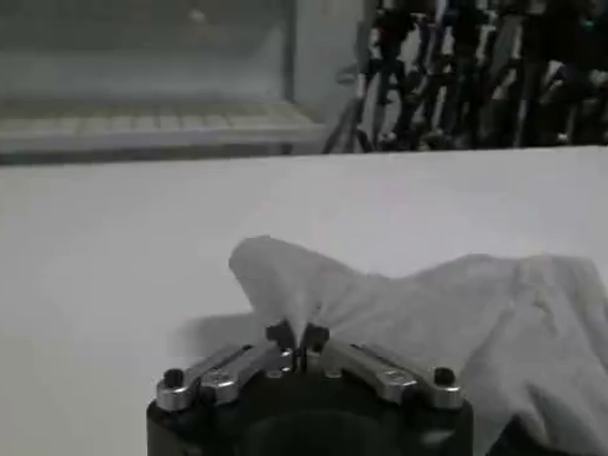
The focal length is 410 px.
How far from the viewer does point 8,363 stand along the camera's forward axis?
0.250 meters

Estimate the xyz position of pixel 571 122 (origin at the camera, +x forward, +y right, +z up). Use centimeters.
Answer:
(146.4, 90.7, 36.0)

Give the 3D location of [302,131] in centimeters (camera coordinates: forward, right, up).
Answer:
(104.2, -0.5, 24.3)

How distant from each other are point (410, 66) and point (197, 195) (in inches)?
37.31

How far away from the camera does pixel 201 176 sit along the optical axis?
0.551 m

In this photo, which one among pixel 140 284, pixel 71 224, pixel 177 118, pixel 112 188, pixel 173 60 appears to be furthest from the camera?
pixel 173 60

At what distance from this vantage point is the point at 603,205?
1.966 ft

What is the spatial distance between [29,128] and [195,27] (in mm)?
566

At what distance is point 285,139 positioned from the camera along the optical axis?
40.65 inches

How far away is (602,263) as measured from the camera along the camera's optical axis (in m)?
0.451

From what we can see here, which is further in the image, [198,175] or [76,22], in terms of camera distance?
[76,22]

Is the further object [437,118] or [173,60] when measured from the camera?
[437,118]

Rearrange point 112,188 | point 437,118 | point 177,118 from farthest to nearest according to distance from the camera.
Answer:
point 437,118 → point 177,118 → point 112,188

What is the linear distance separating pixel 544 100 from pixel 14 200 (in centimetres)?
159.1

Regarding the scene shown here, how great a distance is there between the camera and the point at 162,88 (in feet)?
4.019

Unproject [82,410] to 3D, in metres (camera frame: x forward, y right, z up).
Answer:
(0.229, -0.131, -0.108)

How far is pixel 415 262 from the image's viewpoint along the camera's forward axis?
41.3 centimetres

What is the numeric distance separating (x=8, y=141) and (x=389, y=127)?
3.290ft

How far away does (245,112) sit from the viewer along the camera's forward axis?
3.749 feet

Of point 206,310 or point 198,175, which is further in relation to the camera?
point 198,175

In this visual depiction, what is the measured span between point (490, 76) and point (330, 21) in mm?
666

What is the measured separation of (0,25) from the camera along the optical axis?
1.006 meters

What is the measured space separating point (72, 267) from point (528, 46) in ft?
5.006
